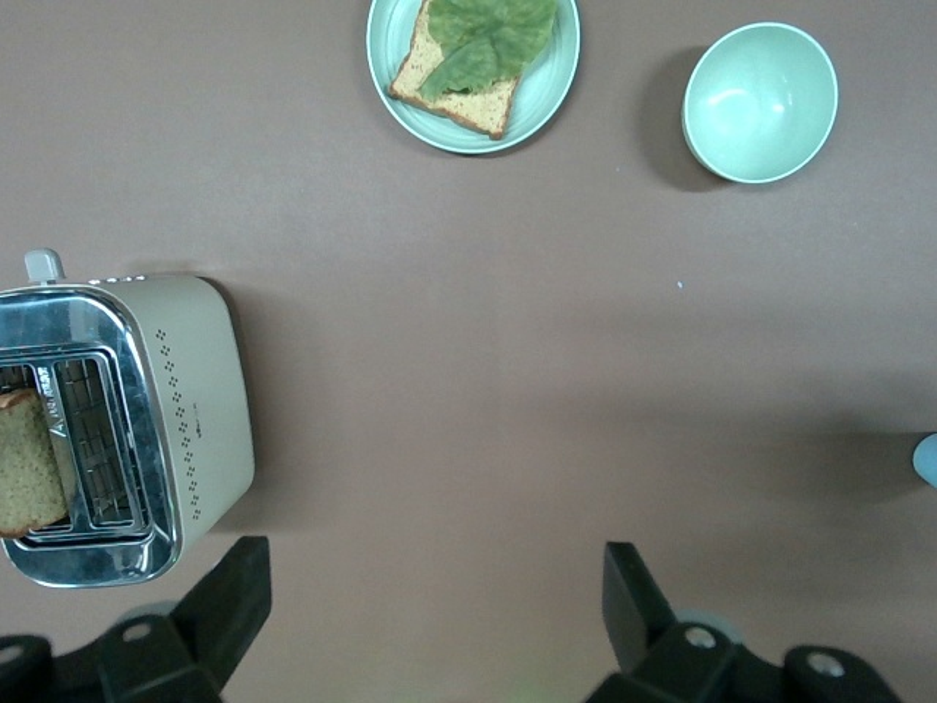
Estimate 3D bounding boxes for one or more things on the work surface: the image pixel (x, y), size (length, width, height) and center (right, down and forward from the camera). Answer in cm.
- light blue round object: [760, 103]; [13.0, 12.9, 4.2]; [26.6, -22.7, 52.7] cm

